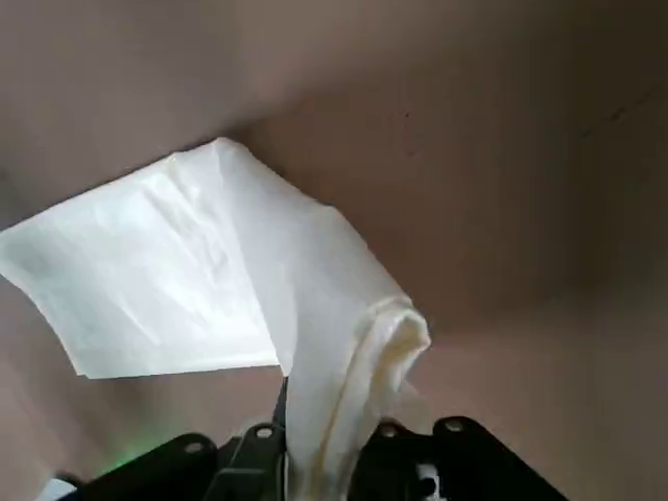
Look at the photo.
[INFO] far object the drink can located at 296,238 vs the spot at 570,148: No drink can in this image
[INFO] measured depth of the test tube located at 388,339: Test tube not visible
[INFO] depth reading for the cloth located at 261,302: 173 millimeters
